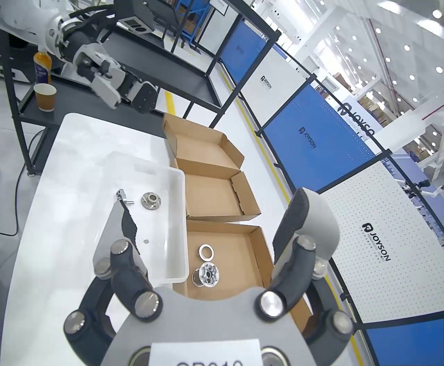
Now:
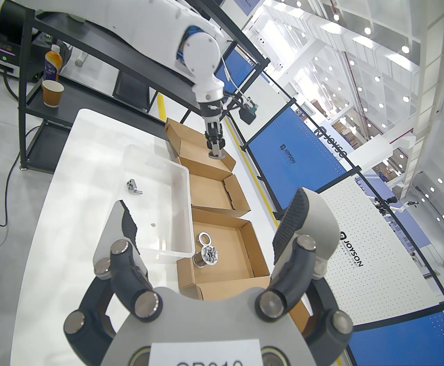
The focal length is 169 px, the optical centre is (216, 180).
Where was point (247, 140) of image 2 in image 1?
[262, 124]
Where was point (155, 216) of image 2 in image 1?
[148, 230]
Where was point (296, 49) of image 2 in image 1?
[315, 18]
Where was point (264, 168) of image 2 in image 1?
[281, 155]
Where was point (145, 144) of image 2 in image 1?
[139, 146]
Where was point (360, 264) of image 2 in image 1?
[387, 258]
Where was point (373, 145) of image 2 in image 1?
[403, 122]
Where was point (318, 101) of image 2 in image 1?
[341, 75]
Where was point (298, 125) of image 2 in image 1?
[319, 104]
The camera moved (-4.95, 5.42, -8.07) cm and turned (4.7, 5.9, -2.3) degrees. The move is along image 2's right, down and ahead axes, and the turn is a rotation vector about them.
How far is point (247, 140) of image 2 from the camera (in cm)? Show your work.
In image 1: (262, 124)
Lens distortion: small
Without the rotation = (262, 124) rotated by (-4.7, -5.9, 2.3) degrees = (245, 142)
Disparity in x = 245 - 247 = -2 px, too small to triangulate
Estimated depth ~ 381.7 cm
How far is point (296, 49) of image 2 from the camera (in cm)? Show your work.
In image 1: (315, 18)
Lens distortion: too large to triangulate
Estimated depth ~ 504.7 cm
